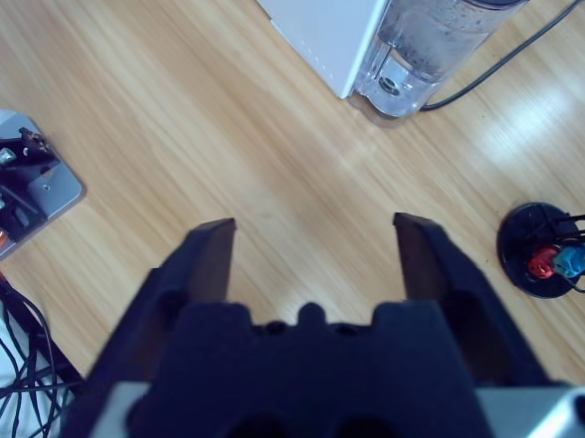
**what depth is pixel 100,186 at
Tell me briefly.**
Roughly 309 mm from the viewpoint.

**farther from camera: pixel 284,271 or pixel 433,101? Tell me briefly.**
Farther: pixel 433,101

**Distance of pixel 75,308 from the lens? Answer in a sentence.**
Its depth is about 286 mm.

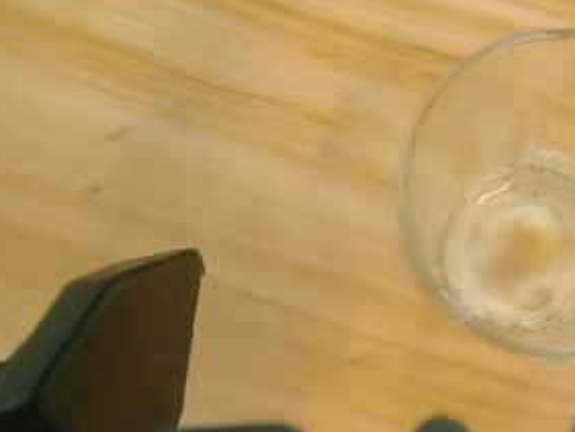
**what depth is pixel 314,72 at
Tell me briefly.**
Roughly 233 mm from the viewpoint.

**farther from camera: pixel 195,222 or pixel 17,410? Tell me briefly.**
Farther: pixel 195,222

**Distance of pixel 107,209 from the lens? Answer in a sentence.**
Its depth is about 242 mm.

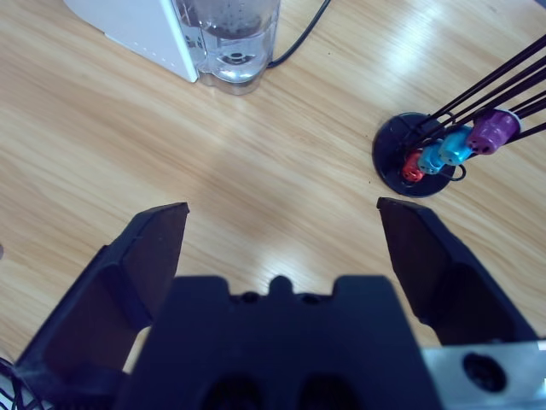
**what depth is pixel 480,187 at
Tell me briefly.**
Roughly 337 mm from the viewpoint.

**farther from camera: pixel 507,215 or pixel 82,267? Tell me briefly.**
Farther: pixel 507,215

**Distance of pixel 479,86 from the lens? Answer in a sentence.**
Its depth is about 223 mm.

